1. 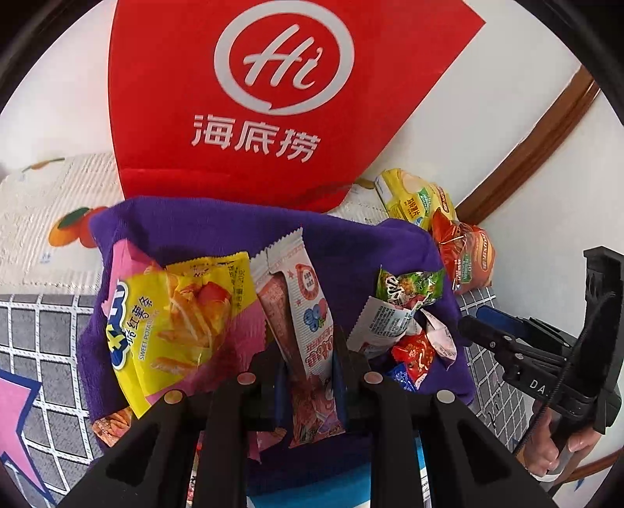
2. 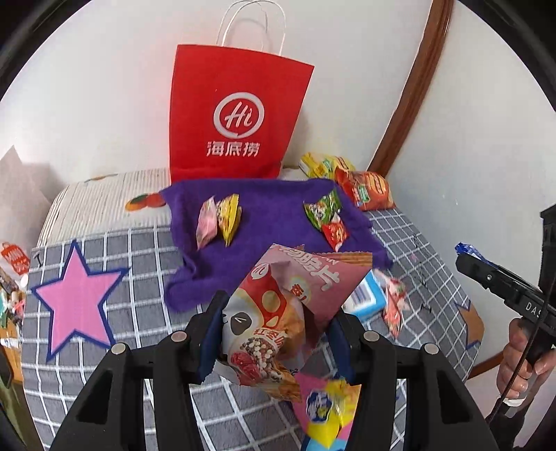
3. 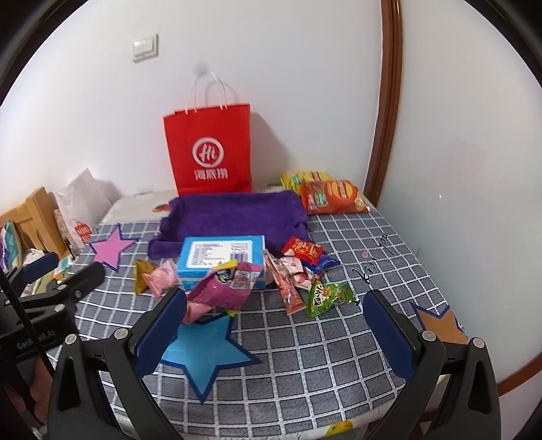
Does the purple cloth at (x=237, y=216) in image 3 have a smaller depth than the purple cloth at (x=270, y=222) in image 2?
No

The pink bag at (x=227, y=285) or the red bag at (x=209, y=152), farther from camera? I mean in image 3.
The red bag

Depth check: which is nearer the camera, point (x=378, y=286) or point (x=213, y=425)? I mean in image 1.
Point (x=213, y=425)

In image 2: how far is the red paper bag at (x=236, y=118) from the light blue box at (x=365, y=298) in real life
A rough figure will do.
About 33 centimeters

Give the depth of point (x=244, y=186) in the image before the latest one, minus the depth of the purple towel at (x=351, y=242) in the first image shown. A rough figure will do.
15 centimeters

